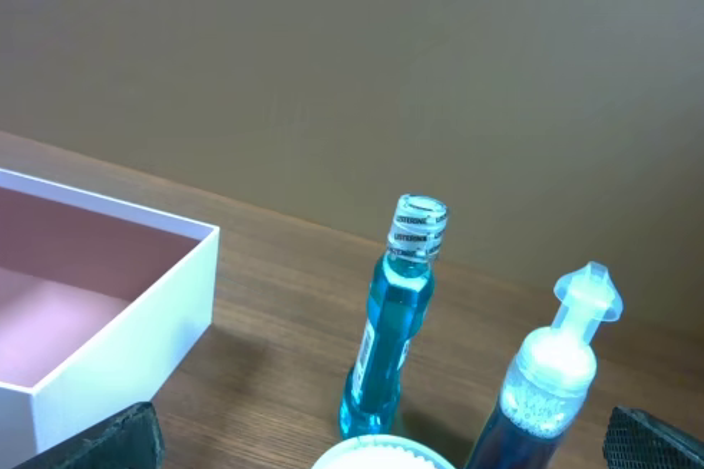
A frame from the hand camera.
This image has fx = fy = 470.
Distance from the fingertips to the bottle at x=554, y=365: 17.2 cm.
